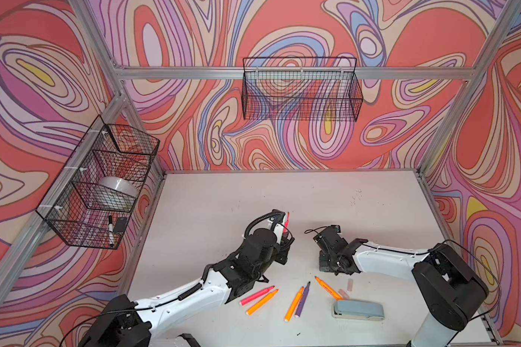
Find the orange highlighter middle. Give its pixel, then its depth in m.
(290, 313), 0.835 m
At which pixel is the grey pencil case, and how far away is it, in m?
(350, 309), 0.795 m
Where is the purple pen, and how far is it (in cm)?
(300, 305), 84.8 cm
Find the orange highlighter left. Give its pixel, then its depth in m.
(262, 301), 0.859 m
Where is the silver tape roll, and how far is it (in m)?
(117, 192), 0.711 m
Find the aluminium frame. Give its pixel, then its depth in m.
(127, 100), 0.969 m
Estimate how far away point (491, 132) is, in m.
0.88
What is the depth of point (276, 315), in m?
0.84
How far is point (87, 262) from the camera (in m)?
0.80
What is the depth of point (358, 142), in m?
1.18
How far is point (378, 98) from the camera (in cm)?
103.4
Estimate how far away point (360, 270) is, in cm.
66.9
